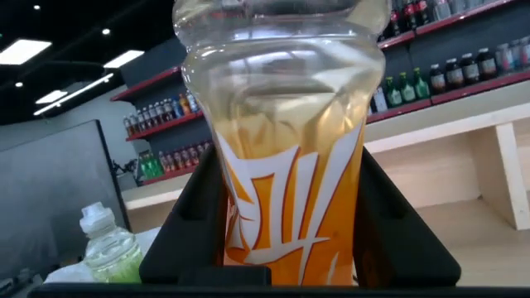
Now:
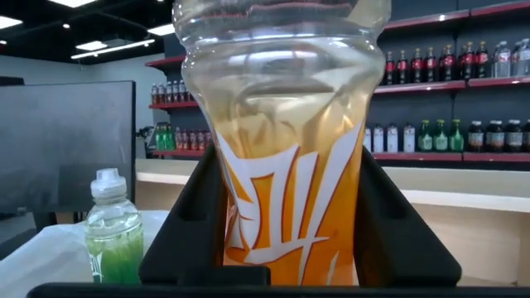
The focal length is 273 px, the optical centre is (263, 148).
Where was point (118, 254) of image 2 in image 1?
[123, 276]
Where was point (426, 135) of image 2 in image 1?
[394, 90]
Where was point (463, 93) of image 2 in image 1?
[415, 42]
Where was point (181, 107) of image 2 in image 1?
[157, 131]
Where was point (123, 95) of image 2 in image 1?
[91, 136]
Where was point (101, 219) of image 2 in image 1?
[98, 250]
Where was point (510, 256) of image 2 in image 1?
[471, 175]
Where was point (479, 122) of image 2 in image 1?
[437, 65]
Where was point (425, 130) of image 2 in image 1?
[391, 86]
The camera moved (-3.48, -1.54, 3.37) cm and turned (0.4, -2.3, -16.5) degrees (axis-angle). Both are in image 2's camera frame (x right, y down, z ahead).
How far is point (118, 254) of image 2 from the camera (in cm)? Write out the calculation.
Same point in image 1: (123, 276)
Lens distortion: small
Without the rotation = (123, 276) rotated by (-0.4, 2.3, 16.5) degrees = (106, 233)
Shift in y = 233 - 254 = -21 px
Pixels from centre = 233 - 148 = 85 px
Depth = (focal length * move down - pixels from centre * move ahead) / shift = (273 * (-1.54) - 85 * 3.37) / (-21) = (-420.42 - 286.45) / (-21) = -706.87 / (-21) = 33.7 cm
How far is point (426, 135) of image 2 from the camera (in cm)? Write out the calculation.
Same point in image 1: (394, 90)
Lens distortion: small
Without the rotation = (394, 90) rotated by (-0.4, 2.3, 16.5) degrees = (419, 133)
Shift in x = 419 - 426 = -7 px, too small to triangulate
Depth ~ 162.8 cm
